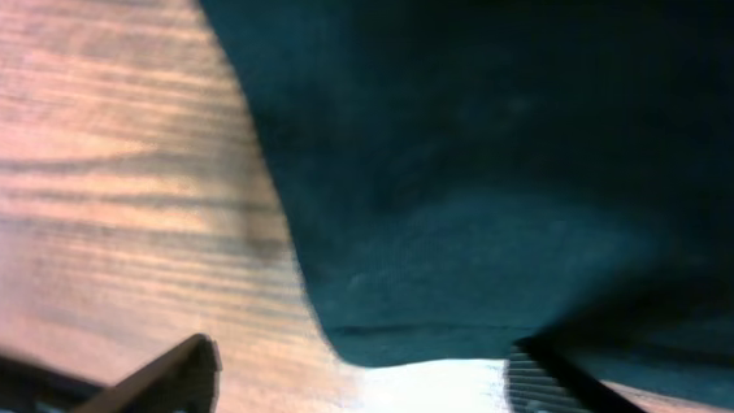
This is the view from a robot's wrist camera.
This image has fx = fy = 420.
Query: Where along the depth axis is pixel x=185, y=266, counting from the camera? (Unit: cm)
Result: 11.6 cm.
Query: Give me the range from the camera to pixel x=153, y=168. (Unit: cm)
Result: 8.9 cm.
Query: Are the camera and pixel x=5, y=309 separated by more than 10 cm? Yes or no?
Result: Yes.
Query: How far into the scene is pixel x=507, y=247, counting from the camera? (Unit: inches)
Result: 3.1 in.
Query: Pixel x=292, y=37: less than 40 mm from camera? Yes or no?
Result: No.
